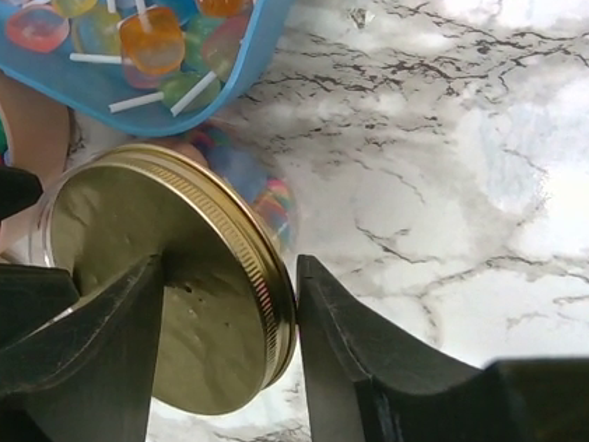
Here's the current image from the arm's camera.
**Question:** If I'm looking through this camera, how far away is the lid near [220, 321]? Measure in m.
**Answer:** approximately 0.145 metres

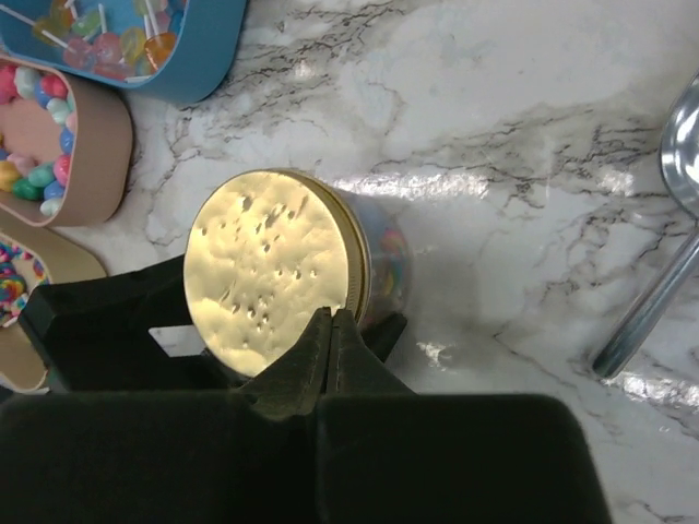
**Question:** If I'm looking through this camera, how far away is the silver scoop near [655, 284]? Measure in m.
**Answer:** approximately 0.145 metres

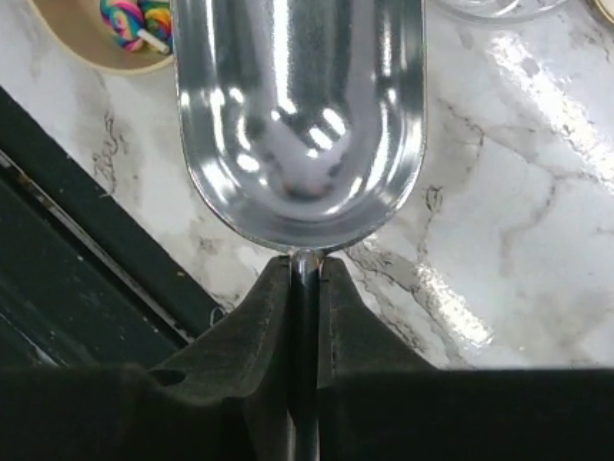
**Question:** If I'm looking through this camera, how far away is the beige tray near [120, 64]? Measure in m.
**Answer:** approximately 0.237 metres

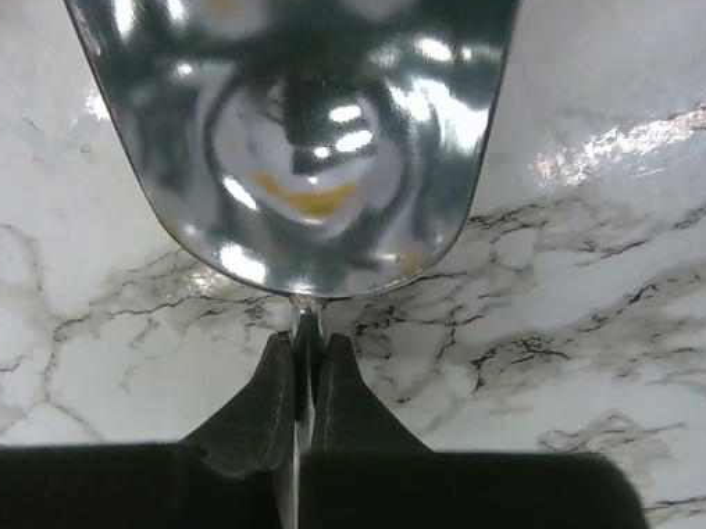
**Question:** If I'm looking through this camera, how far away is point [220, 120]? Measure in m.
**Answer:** approximately 0.113 metres

